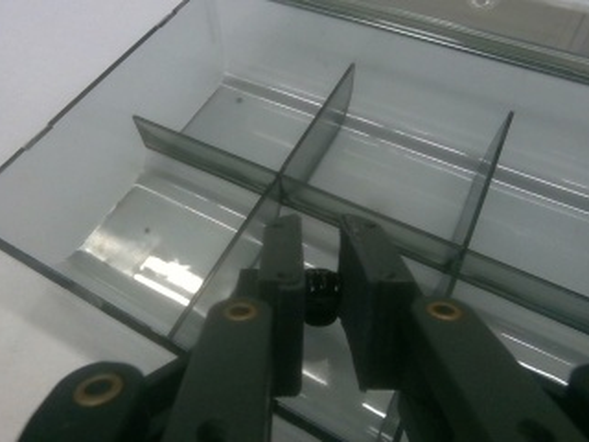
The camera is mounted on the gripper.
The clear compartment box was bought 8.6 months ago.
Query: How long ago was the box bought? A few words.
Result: 8.6 months ago
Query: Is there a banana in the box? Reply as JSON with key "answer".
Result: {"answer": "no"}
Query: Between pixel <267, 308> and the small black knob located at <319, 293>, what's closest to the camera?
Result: pixel <267, 308>
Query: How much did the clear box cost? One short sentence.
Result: I can't tell the clear box's price from the photo.
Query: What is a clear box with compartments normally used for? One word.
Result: Storage
